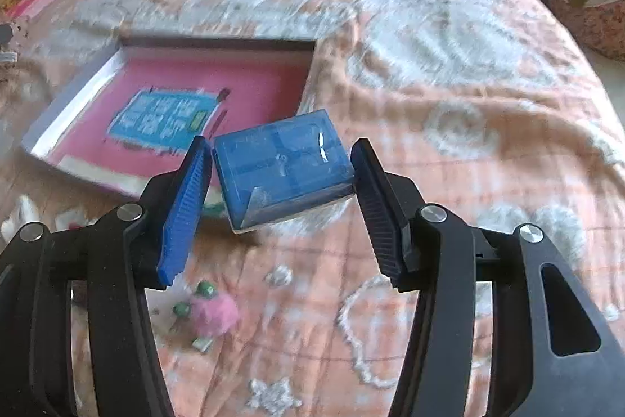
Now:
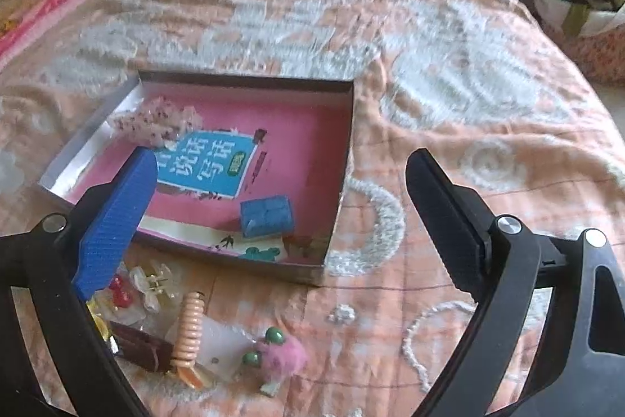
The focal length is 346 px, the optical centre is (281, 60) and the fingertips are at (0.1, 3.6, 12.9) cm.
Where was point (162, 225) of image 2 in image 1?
[123, 180]
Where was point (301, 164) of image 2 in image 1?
[259, 122]
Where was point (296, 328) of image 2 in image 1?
[234, 287]
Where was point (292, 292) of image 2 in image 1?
[232, 249]
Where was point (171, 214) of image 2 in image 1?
[132, 169]
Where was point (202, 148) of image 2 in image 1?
[168, 107]
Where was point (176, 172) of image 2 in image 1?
[143, 130]
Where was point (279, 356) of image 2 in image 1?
[206, 310]
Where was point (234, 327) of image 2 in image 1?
[177, 280]
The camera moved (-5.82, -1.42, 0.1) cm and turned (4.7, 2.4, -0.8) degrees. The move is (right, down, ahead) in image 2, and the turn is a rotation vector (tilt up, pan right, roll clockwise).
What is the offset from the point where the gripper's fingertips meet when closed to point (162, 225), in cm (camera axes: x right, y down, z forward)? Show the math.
Same point in image 1: (123, 180)
Lens distortion: too large to triangulate
Depth by eye ≈ 28.4 cm
Right of the camera ≈ -11.1 cm
Down from the camera ≈ 15.5 cm
From the fingertips = (right, down, depth) - fingertips = (-11.1, 15.5, 28.4) - (0.1, 3.6, 12.9) = (-11.2, 11.9, 15.5) cm
Between the fingers? no
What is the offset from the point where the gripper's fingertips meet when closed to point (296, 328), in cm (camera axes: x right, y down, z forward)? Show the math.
Same point in image 1: (234, 287)
Lens distortion: too large to triangulate
Depth by eye ≈ 20.0 cm
Right of the camera ≈ 1.1 cm
Down from the camera ≈ 20.0 cm
From the fingertips = (right, down, depth) - fingertips = (1.1, 20.0, 20.0) - (0.1, 3.6, 12.9) = (1.0, 16.4, 7.1) cm
Between the fingers? no
